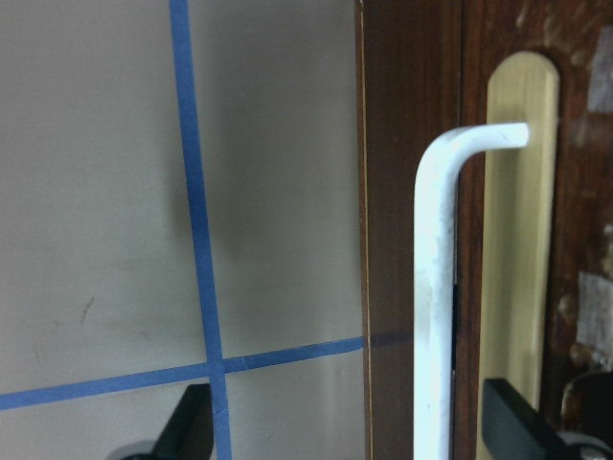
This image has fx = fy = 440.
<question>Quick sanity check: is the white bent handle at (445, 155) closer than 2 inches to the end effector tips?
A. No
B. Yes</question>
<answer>A.</answer>
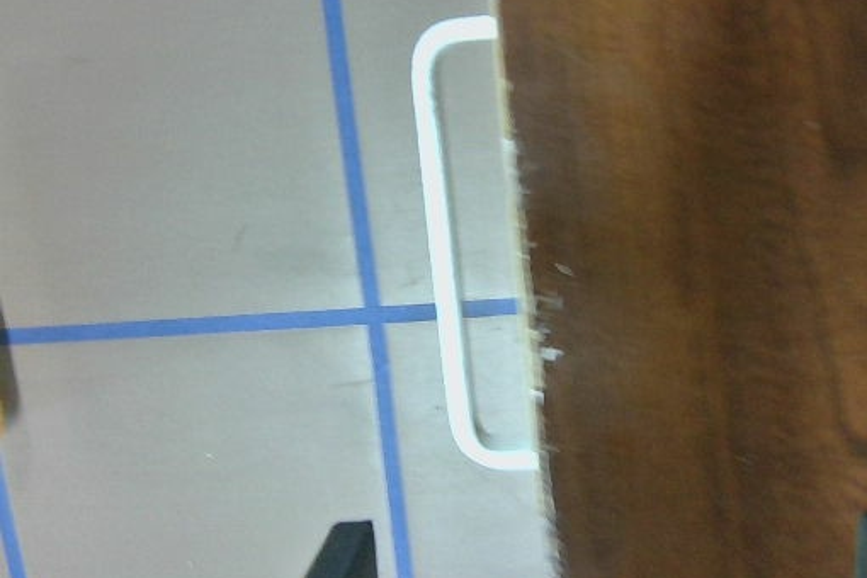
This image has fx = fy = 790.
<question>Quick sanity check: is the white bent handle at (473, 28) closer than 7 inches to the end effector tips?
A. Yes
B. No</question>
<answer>B.</answer>
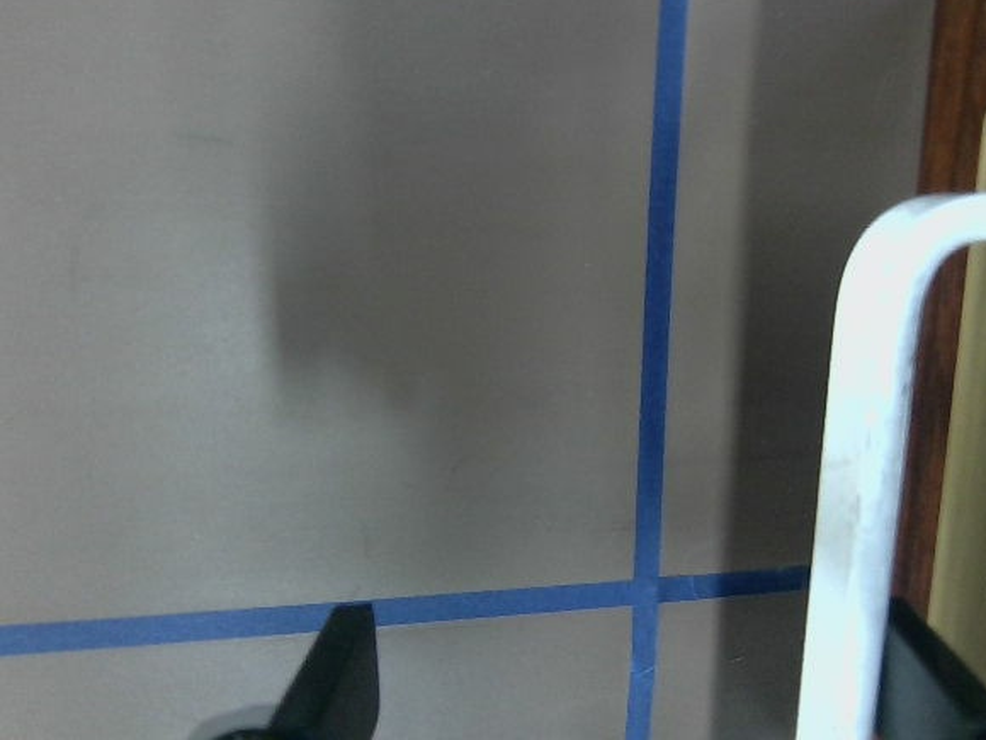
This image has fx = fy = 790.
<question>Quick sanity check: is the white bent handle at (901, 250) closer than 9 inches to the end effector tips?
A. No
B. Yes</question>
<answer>B.</answer>
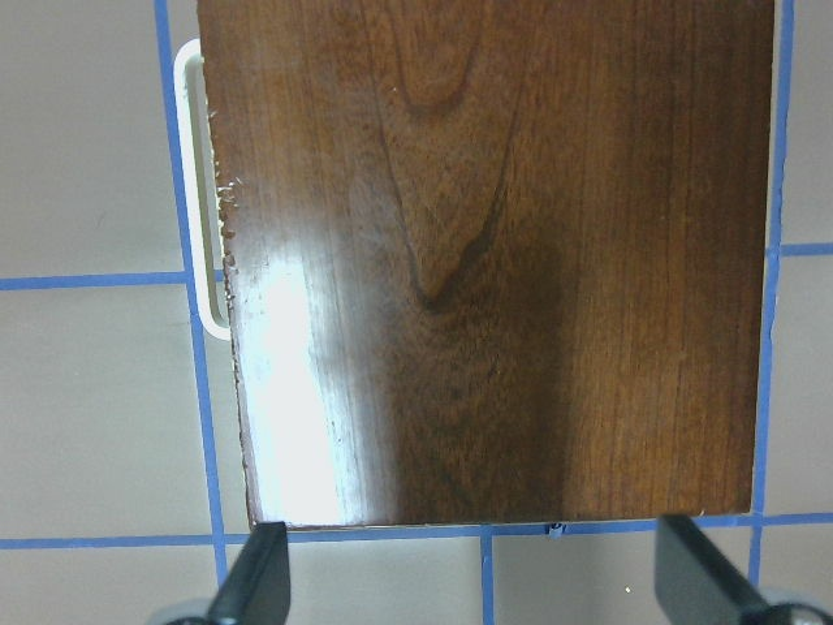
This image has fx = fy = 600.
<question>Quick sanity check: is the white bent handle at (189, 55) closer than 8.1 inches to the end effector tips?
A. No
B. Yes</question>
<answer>A.</answer>
